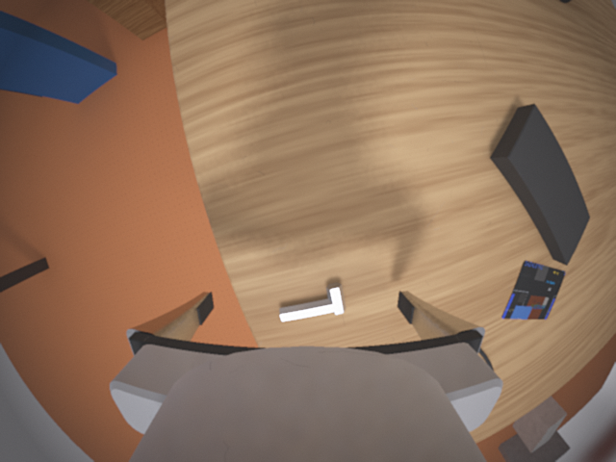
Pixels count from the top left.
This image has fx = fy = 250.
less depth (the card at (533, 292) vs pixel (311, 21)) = pixel (311, 21)
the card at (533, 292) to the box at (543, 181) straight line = 10.6 centimeters
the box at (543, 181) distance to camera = 11.9 centimeters
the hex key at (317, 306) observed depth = 14.9 centimeters
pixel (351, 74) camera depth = 12.7 centimeters
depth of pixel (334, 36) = 12.1 centimeters
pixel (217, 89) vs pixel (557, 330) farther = pixel (557, 330)
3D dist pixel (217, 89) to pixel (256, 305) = 13.8 centimeters
